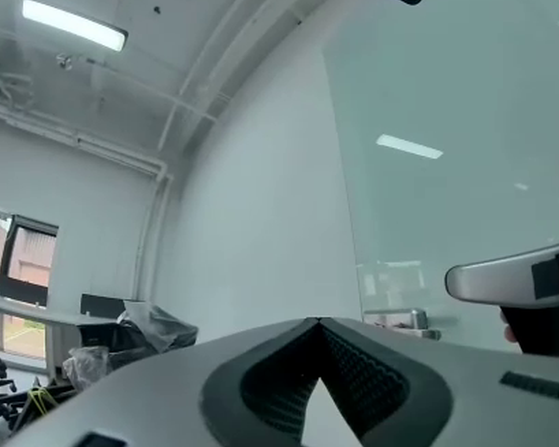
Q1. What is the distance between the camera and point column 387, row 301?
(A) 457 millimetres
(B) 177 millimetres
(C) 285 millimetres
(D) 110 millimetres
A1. A

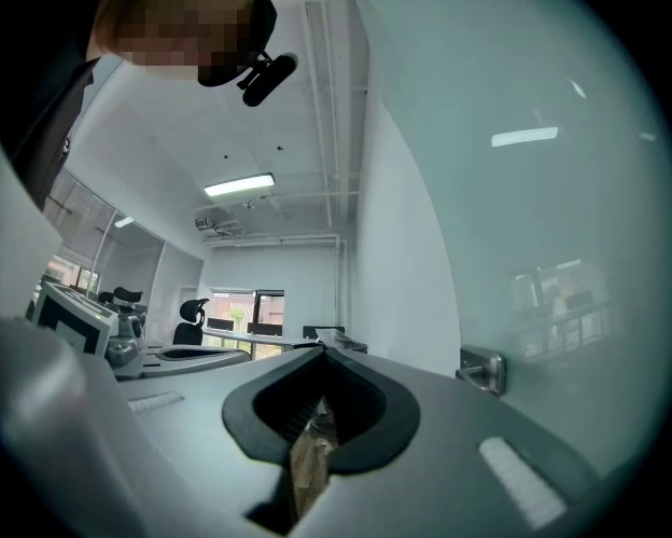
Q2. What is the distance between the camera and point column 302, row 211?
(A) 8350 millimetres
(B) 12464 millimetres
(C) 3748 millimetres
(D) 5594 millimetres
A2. C

